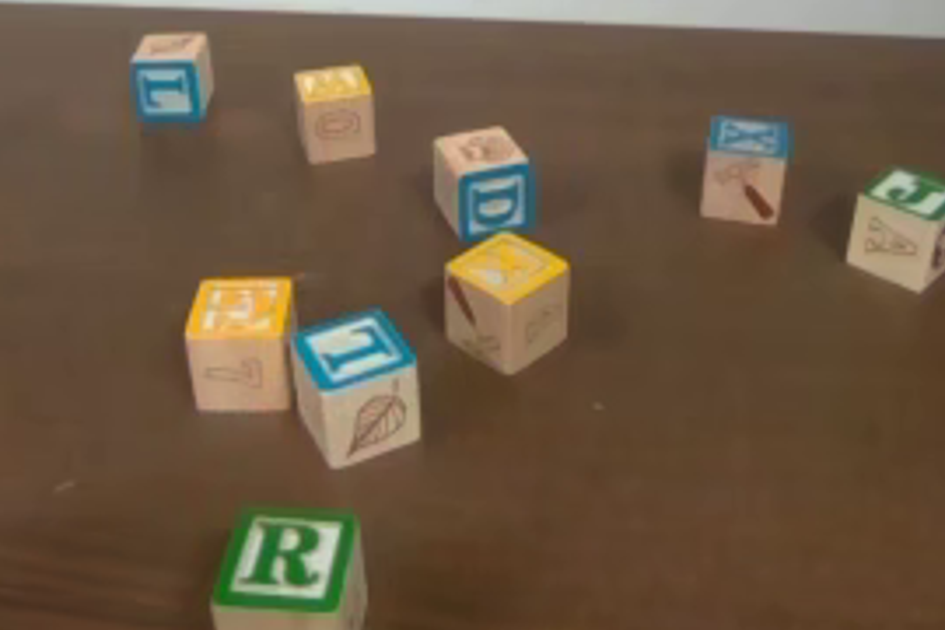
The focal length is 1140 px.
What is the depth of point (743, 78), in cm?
56.4
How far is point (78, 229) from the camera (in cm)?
45.6
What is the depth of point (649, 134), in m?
0.515
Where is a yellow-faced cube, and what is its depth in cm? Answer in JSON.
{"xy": [243, 306], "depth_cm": 35.9}
